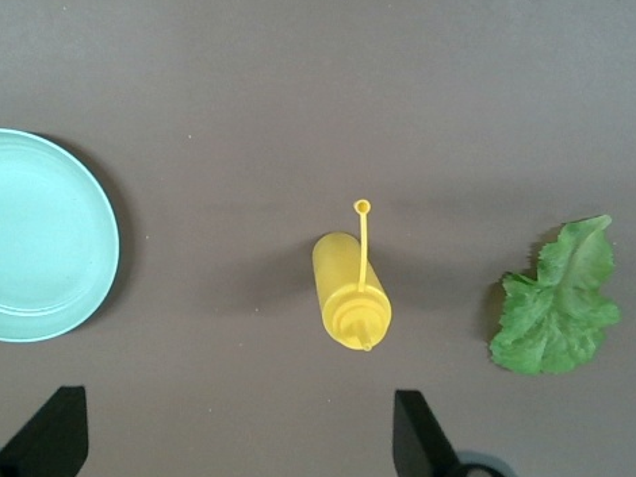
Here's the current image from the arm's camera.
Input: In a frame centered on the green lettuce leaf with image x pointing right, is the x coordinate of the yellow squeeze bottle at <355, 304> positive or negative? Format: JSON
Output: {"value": "negative"}
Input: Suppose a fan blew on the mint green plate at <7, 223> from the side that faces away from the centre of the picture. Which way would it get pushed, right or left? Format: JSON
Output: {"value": "right"}
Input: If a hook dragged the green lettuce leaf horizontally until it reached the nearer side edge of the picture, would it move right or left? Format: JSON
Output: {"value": "right"}
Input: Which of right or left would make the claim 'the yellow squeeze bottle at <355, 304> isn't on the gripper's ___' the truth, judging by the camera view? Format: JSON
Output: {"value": "left"}
